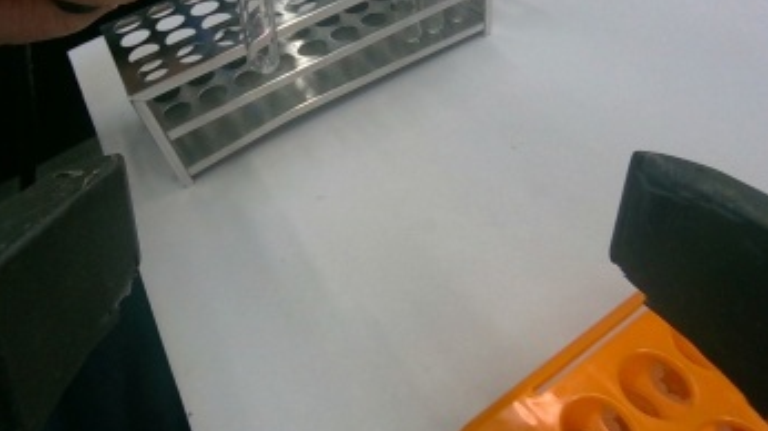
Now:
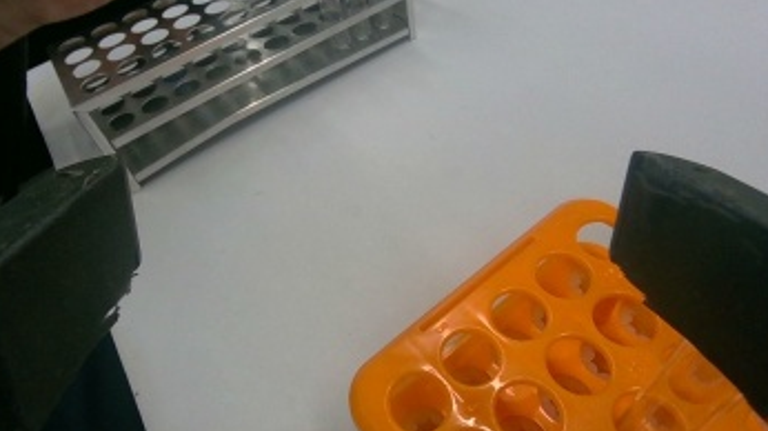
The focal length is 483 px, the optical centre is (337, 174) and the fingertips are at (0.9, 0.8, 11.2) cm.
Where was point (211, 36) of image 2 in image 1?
[276, 24]
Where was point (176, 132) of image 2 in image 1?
[230, 126]
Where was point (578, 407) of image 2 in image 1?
out of view
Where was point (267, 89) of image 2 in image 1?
[328, 85]
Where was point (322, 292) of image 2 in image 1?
[394, 316]
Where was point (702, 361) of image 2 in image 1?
out of view
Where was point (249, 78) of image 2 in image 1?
[311, 72]
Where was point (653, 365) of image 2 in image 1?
out of view
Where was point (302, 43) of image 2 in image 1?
[371, 36]
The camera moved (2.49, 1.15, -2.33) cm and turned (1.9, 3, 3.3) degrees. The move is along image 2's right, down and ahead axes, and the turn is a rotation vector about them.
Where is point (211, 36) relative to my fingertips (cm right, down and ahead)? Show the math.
In image 1: (276, 24)
Lens distortion: small
Corrected for the turn = (276, 24) rotated by (-1.9, -3, -3.3) degrees = (243, 45)
Disparity in x = 243 - 211 = 32 px
Pixels from centre = 243 - 337 = -94 px
Depth = (focal length × move right - pixels from centre × move ahead) / disparity = (483 × 2.49 - (-94) × (-2.33)) / 32 = (1202.67 - 219.02) / 32 = 983.65 / 32 = 30.7 cm
Right of the camera = (x - centre x) × depth / focal length = (211 - 337) × 30.7 / 483 = -8.0 cm
Down from the camera = (y - centre y) × depth / focal length = (36 - 174) × 30.7 / 483 = -8.8 cm
Offset = (right, down, depth) - fingertips = (-8.0, -8.8, 30.7) - (0.9, 0.8, 11.2) = (-8.9, -9.6, 19.5) cm
Between the fingers? no
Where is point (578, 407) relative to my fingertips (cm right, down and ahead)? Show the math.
In image 1: out of view, so can't triangulate
Depth ≈ 13.8 cm
Right of the camera = (x - centre x) × depth / focal length = (578 - 337) × 13.8 / 483 = 6.9 cm
Down from the camera = (y - centre y) × depth / focal length = (407 - 174) × 13.8 / 483 = 6.7 cm
Offset = (right, down, depth) - fingertips = (6.9, 6.7, 13.8) - (0.9, 0.8, 11.2) = (6.0, 5.9, 2.6) cm
Between the fingers? no
